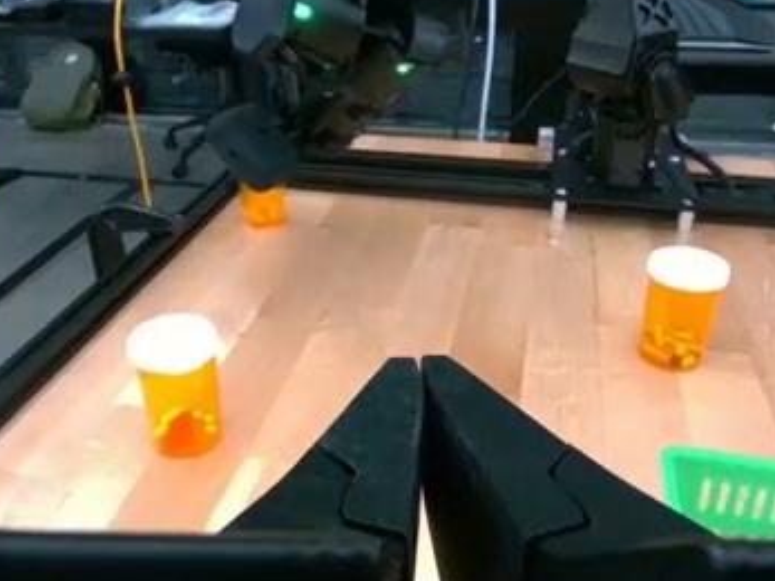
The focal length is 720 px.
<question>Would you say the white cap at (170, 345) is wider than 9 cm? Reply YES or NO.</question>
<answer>NO</answer>
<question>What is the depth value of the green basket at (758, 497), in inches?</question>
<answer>I'd say 11.7 in.</answer>
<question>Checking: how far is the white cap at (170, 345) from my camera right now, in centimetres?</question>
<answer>The camera is 37.7 cm from the white cap at (170, 345).</answer>
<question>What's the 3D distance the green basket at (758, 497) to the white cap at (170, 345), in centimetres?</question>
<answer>27.9 cm</answer>
